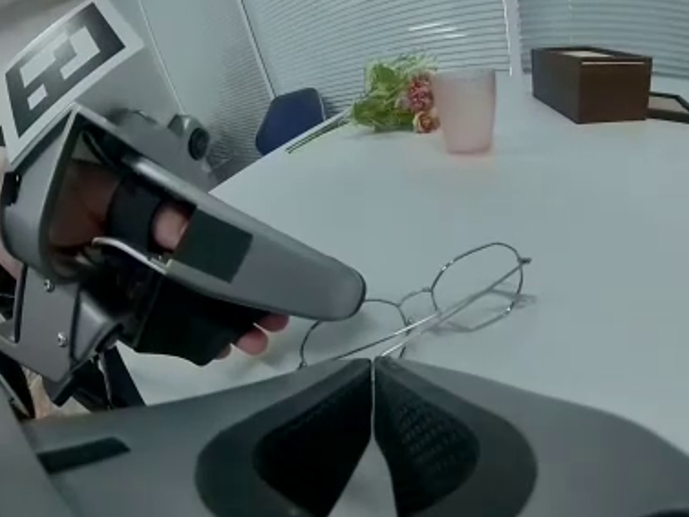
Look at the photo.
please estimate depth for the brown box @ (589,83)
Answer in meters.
0.301 meters
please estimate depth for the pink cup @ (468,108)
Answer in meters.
0.286 meters
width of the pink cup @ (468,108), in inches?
2.8 inches
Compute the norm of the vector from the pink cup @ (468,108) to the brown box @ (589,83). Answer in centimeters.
20.4 centimeters
